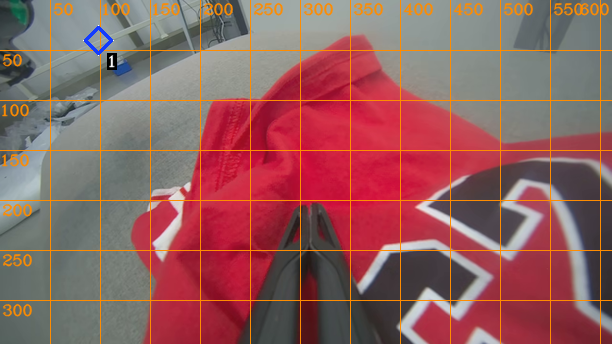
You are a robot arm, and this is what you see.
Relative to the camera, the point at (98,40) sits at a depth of 1.4 m.
